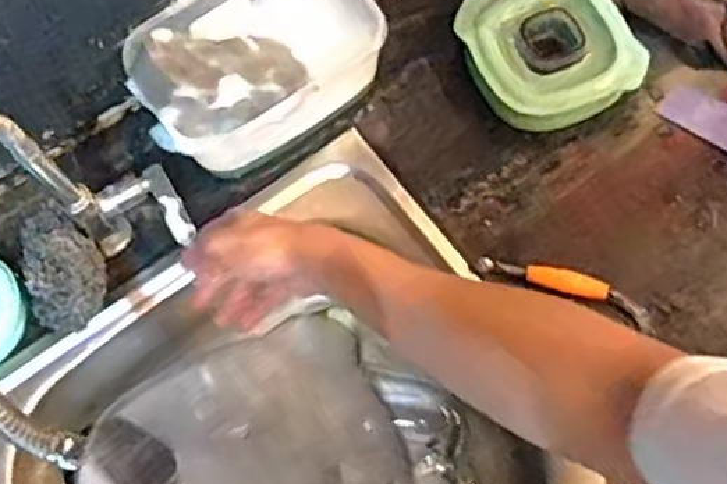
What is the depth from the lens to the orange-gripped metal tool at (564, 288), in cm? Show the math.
Opposite edges: (477, 259), (652, 319)
Physical span across the line of sight ≈ 15.0 cm
Span in the image = √((652 − 477)² + (319 − 259)²) = 185 px
Focal length ≈ 830 px
Distance = focal length × physical span / span in the image = 830 × 15.0 / 185 = 67.3 cm
